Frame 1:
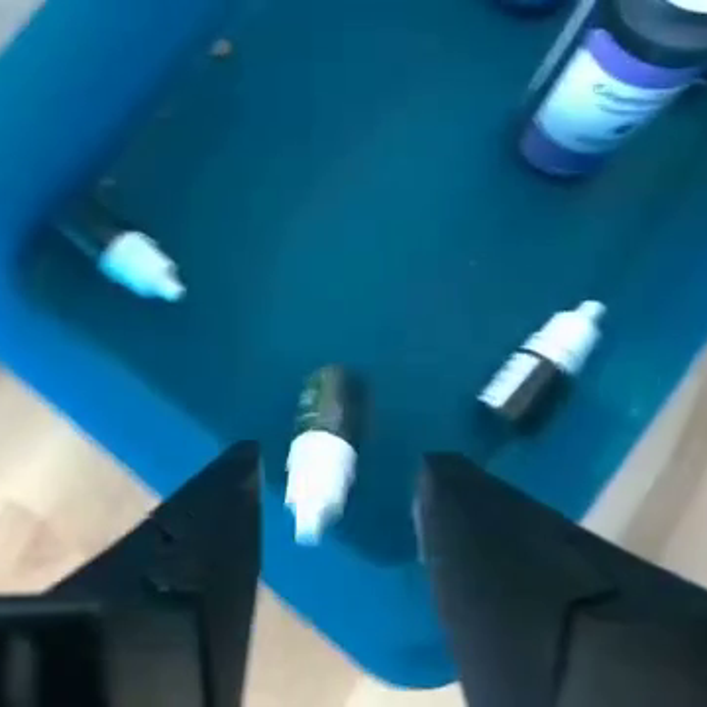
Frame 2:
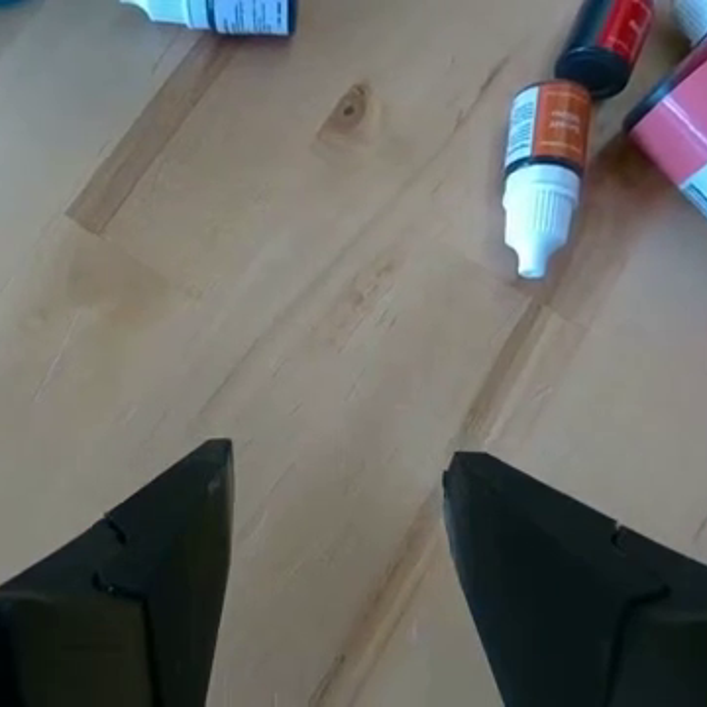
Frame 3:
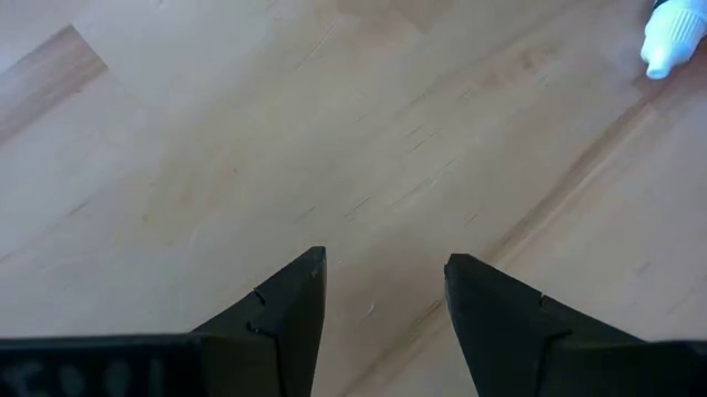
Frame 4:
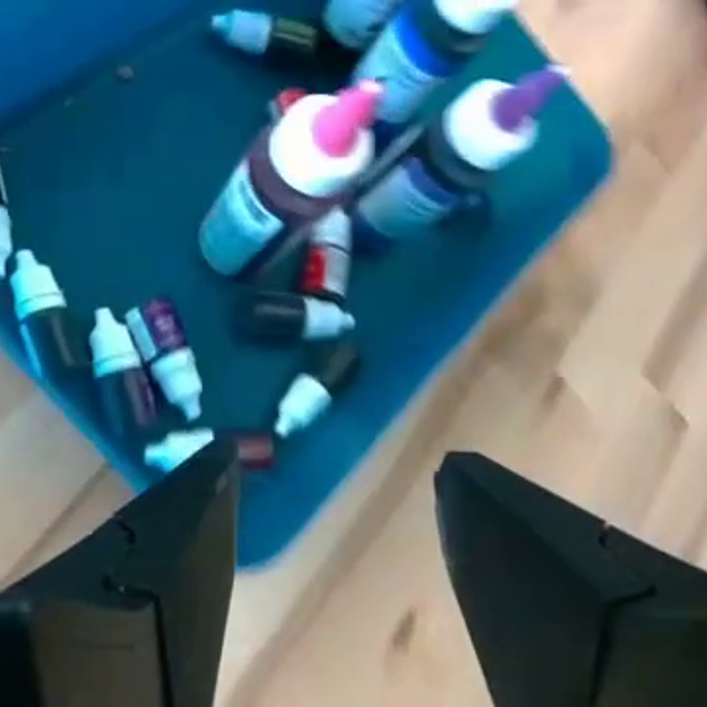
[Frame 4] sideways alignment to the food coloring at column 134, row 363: 66 millimeters to the left
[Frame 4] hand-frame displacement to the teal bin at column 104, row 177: 85 millimeters to the left / 37 millimeters up / 174 millimeters forward
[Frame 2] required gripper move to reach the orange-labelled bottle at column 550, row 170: 53 millimeters to the right / 46 millimeters up / 62 millimeters forward
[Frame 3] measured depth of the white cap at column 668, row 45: 122 millimeters
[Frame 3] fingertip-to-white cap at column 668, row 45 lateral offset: 97 millimeters to the right
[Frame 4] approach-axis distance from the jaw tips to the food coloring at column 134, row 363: 123 millimeters
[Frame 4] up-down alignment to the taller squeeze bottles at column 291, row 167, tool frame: 44 millimeters up
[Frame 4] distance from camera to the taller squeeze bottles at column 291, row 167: 191 millimeters
